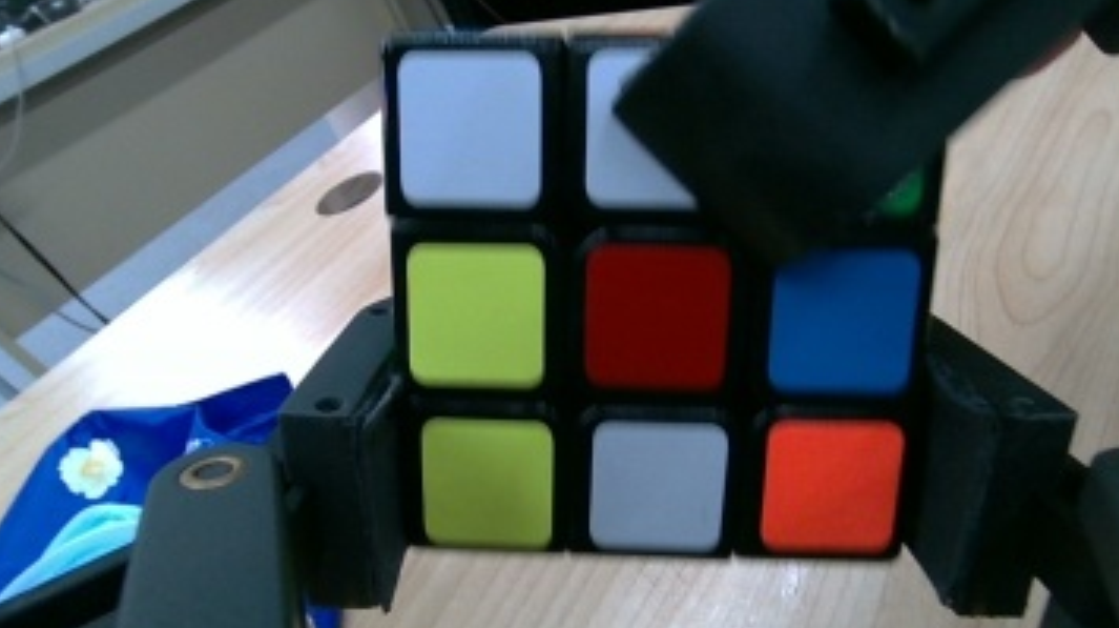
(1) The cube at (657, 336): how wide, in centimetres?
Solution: 1.6 cm
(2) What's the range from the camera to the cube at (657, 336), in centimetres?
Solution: 7.5 cm
